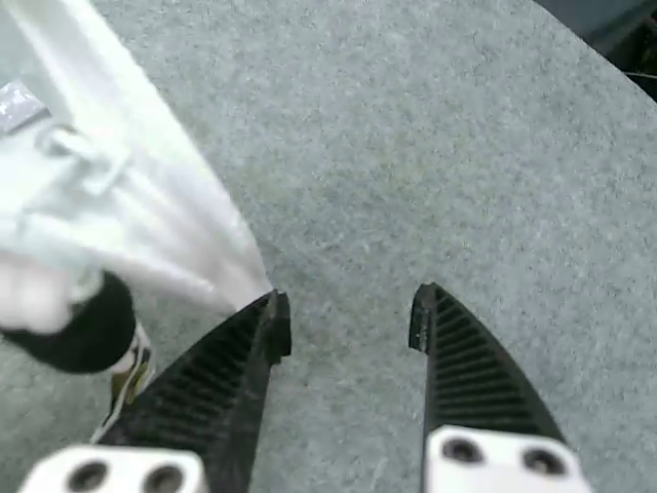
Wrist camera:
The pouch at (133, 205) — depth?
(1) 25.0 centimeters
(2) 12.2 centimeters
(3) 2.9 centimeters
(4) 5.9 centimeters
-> (2) 12.2 centimeters
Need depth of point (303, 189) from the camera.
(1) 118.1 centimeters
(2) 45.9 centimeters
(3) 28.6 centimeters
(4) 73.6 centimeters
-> (3) 28.6 centimeters
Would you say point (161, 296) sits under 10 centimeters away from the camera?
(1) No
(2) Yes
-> (1) No
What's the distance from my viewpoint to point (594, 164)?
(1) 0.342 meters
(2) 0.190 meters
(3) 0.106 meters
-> (1) 0.342 meters
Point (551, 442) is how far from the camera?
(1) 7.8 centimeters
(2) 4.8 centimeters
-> (1) 7.8 centimeters
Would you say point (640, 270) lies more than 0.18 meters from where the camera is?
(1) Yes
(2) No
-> (1) Yes
